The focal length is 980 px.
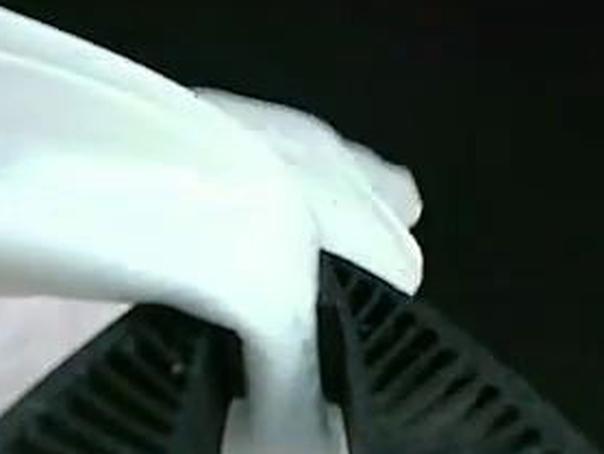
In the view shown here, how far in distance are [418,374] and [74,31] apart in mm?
195

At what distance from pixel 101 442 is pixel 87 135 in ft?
0.160

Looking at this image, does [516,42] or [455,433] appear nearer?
[455,433]

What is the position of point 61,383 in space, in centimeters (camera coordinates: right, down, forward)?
(-2.5, 1.6, 10.6)

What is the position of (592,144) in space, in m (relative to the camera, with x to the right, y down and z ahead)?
(0.090, -0.025, 0.299)

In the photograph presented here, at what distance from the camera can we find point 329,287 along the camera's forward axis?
0.127 metres

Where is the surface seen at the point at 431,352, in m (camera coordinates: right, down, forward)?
(0.014, 0.014, 0.111)

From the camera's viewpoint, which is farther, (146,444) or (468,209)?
(468,209)

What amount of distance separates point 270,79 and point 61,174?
6.11 inches

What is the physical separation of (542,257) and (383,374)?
0.188 meters

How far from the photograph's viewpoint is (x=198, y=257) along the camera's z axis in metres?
0.129

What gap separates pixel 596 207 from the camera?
0.294 metres

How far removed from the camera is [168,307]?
12.5cm

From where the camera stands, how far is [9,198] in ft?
0.427

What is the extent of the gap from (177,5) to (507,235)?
0.117 m

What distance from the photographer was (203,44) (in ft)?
0.918

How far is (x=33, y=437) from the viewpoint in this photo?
0.323 ft

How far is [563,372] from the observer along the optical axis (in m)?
0.278

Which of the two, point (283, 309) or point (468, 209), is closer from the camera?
point (283, 309)

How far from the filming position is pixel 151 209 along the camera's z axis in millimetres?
132

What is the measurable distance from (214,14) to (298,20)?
0.083 ft
